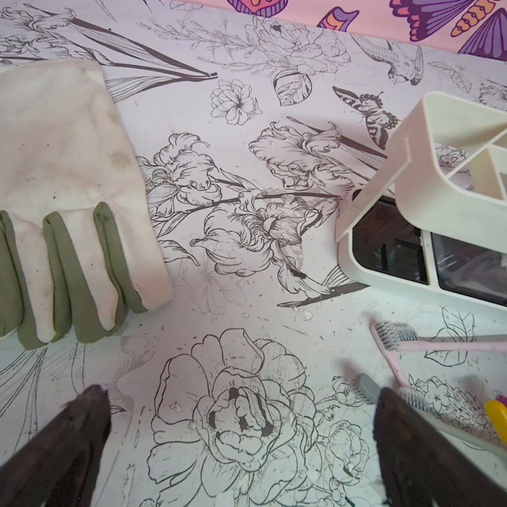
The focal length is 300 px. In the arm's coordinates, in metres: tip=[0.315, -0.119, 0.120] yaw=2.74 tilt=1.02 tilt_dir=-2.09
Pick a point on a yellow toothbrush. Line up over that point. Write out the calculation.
Yellow toothbrush: pixel (505, 416)
Where the gripper would land: (209, 415)
Offset right in the image ≈ 0.196 m
Offset up in the image ≈ -0.001 m
Image right, in the arm's axes = (cos(yaw), sin(yaw)) = (cos(2.74), sin(2.74)) = (-0.920, 0.391)
Image up, in the arm's axes = (-sin(yaw), cos(yaw)) = (-0.391, -0.920)
Move = offset right · image right + offset up · image up = 0.196 · (-0.920, 0.391) + (-0.001) · (-0.391, -0.920) = (-0.180, 0.078) m
Goal = tip + move = (0.315, -0.119) + (-0.180, 0.078) = (0.135, -0.041) m
Distance to move = √((-0.180)² + 0.078²) = 0.196 m
Lined up already (within 0.02 m)? 0.196 ≥ 0.02, so no
